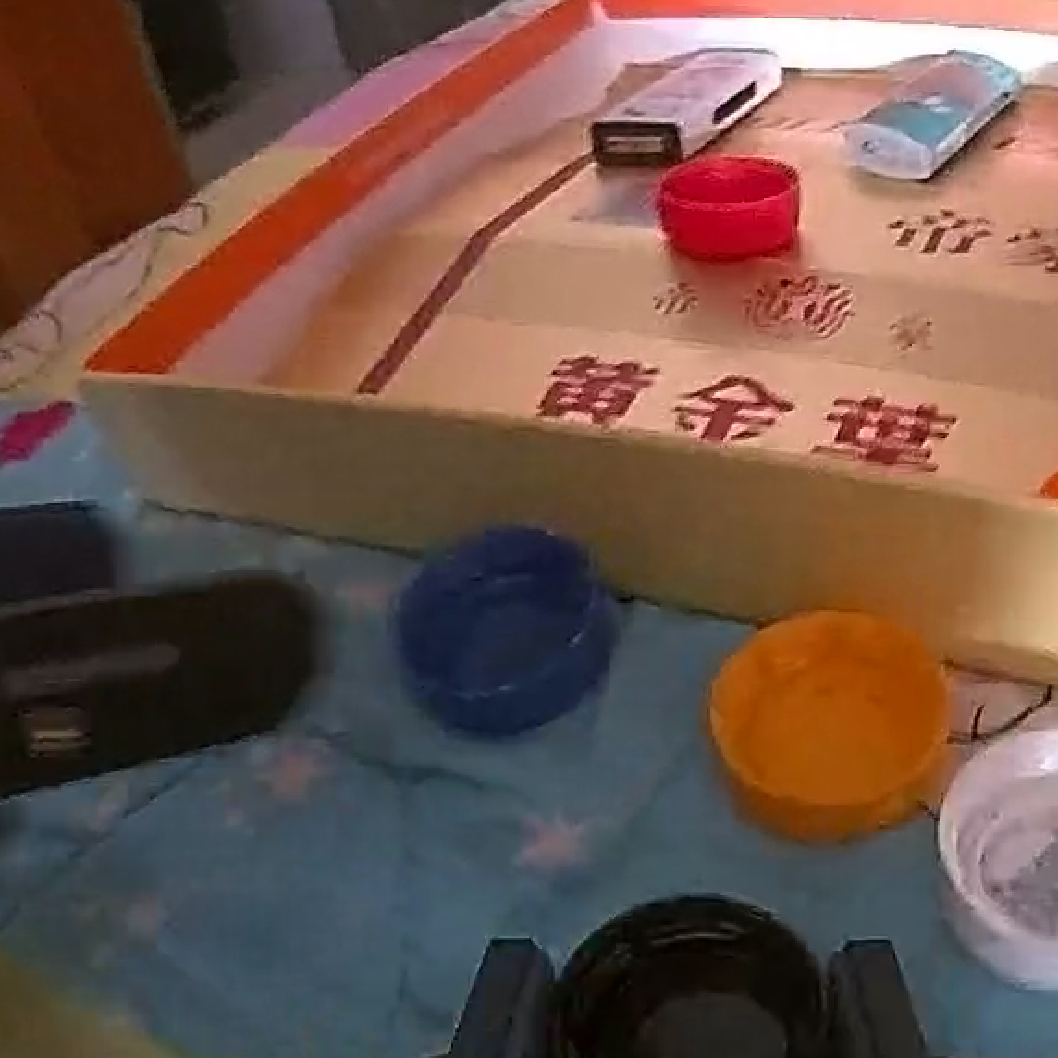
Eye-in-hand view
If the orange cap at pixel (827, 722) is tapped gently on its right side as the camera sees it, so it shifts a bit, are the blue cap at pixel (504, 629) and the orange cap at pixel (827, 722) further apart or closer together afterwards?
A. further apart
B. closer together
=> B. closer together
If this photo were rotated 180 degrees, which side would the black cap at pixel (694, 1051) be on, right or left?
A. left
B. right
=> A. left
Putting the blue cap at pixel (504, 629) into the spot the orange cap at pixel (827, 722) currently occupies means moving it which way in the image, right or left?
A. right
B. left
=> A. right
If you index the photo as a matrix with rows counted from the top, does the black cap at pixel (694, 1051) sit in an earlier row than the orange cap at pixel (827, 722)?
A. no
B. yes
=> A. no
